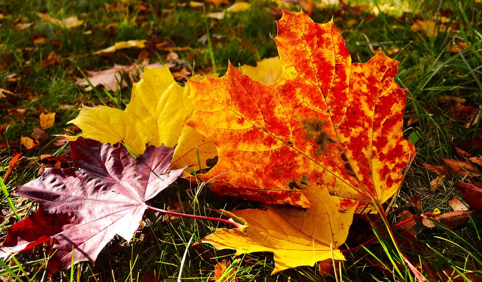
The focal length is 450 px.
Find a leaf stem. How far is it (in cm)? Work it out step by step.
Location: (201, 217)
Endpoints: (147, 207), (246, 226)
Span in the image = sqrt((246 - 147)^2 + (226 - 207)^2) = 101 px
Physical span: about 6.1 cm
Depth = focal length * physical span / span in the image = 450 * 6.1 / 101 = 27.2 cm
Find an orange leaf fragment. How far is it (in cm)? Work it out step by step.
Location: (307, 123)
Endpoints: (187, 123), (401, 123)
Span in the image = 401 - 187 = 214 px
Physical span: about 14.3 cm
Depth = focal length * physical span / span in the image = 450 * 14.3 / 214 = 30.1 cm
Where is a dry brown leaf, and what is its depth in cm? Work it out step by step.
Location: (115, 75)
Endpoints: (77, 84), (171, 65)
Span in the image = sqrt((171 - 77)^2 + (84 - 65)^2) = 96 px
Physical span: about 10.6 cm
Depth = focal length * physical span / span in the image = 450 * 10.6 / 96 = 49.7 cm
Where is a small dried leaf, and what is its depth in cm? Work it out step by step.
Location: (123, 46)
Endpoints: (92, 53), (145, 41)
Span in the image = sqrt((145 - 92)^2 + (53 - 41)^2) = 54 px
Physical span: about 6.7 cm
Depth = focal length * physical span / span in the image = 450 * 6.7 / 54 = 55.8 cm
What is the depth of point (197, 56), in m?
0.54
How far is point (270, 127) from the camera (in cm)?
30.5
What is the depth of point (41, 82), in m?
0.51
